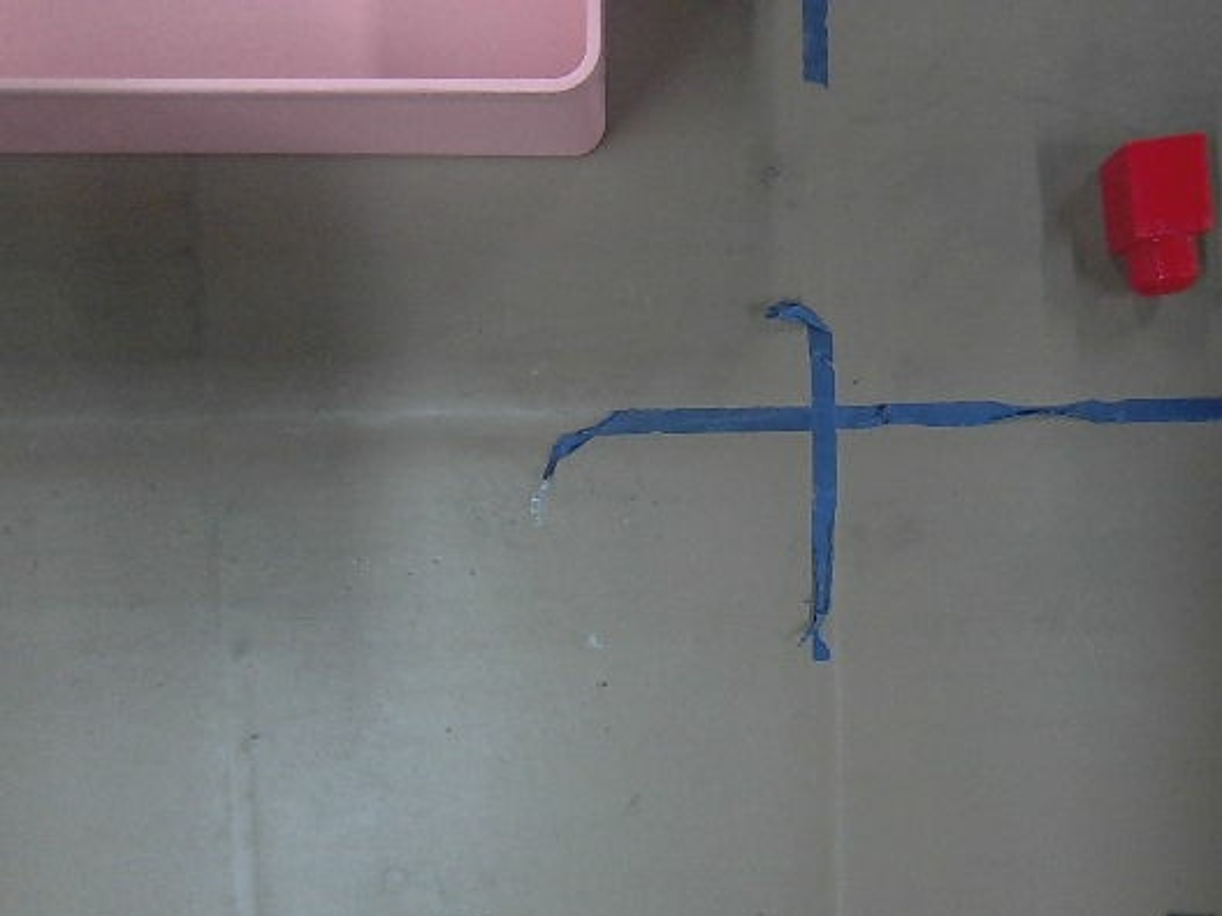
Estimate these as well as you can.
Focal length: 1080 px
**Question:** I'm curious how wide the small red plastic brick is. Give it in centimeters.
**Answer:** 4.0

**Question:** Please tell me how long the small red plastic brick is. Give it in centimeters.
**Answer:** 5.9

